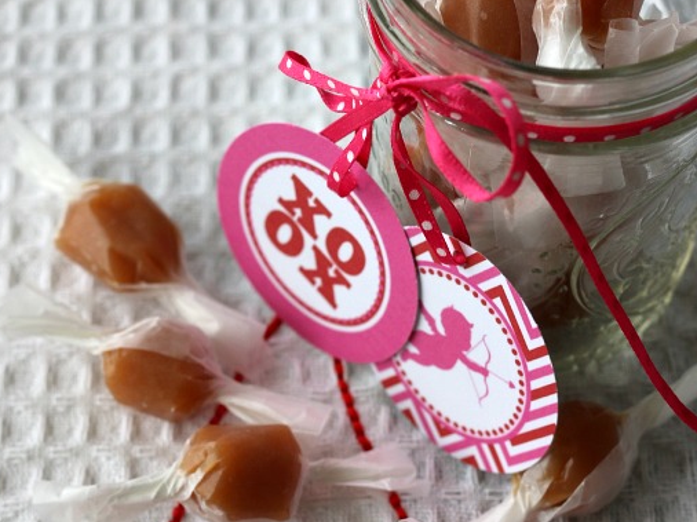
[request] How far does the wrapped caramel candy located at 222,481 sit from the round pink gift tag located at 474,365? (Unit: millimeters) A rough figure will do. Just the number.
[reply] 56
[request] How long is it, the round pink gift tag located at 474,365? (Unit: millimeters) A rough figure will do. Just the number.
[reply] 53
